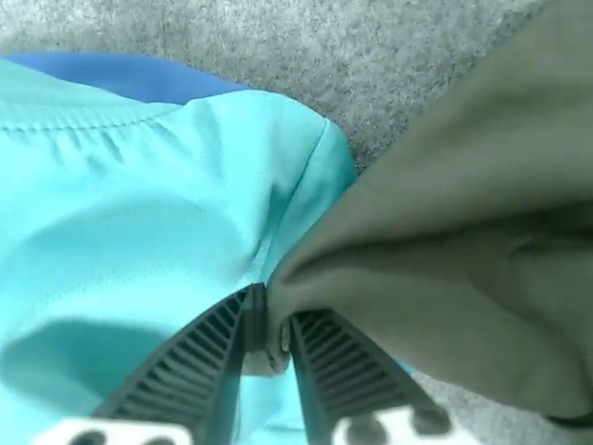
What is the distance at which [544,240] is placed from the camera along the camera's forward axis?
0.574 feet

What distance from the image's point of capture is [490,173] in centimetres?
15.2

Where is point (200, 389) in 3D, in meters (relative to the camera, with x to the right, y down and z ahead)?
(-0.020, 0.034, 0.086)

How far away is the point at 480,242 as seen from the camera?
0.168 m

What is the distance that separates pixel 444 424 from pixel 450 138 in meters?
0.107

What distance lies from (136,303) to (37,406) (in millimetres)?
32

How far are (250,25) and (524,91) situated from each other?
0.116 m

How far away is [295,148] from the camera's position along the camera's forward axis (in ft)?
0.461

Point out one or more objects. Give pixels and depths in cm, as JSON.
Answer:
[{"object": "blue cloth", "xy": [138, 78], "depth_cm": 16.1}]

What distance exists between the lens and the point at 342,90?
0.616 ft

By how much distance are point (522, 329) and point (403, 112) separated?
10.4 cm

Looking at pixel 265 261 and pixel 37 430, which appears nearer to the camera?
pixel 37 430

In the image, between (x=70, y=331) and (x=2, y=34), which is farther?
(x=2, y=34)

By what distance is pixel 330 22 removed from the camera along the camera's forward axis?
18.4 centimetres

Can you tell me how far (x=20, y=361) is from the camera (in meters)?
0.095

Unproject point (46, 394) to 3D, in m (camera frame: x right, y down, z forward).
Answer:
(-0.058, 0.040, 0.097)

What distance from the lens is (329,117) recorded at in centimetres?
19.0

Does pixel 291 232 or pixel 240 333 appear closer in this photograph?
pixel 240 333
